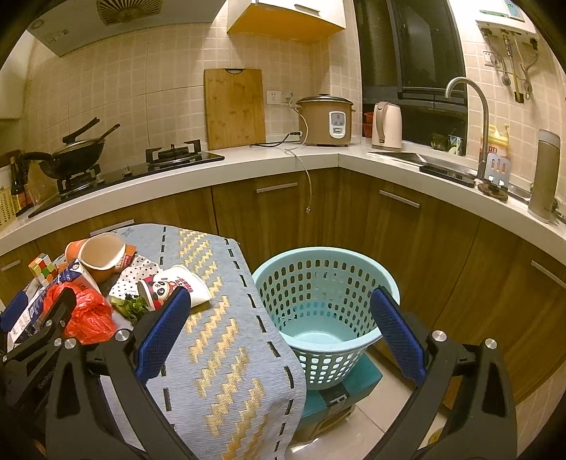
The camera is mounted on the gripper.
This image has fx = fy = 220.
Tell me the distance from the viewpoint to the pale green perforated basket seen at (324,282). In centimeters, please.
50.0 centimeters
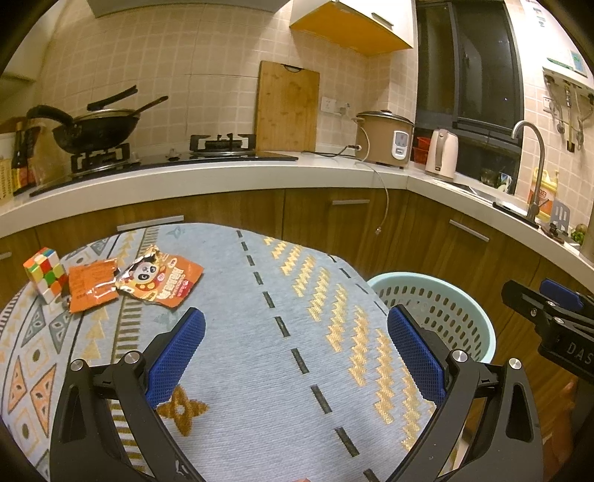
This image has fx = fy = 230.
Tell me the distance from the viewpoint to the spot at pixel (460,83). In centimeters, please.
78.8 centimeters
